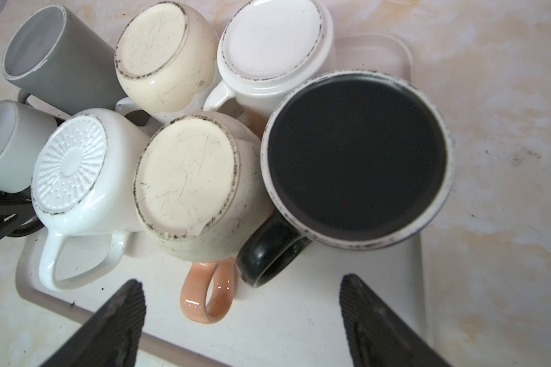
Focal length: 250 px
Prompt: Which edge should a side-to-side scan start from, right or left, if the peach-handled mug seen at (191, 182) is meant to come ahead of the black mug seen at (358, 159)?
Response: left

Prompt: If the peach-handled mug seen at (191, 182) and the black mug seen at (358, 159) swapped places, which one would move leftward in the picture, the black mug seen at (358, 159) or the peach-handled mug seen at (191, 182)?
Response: the black mug

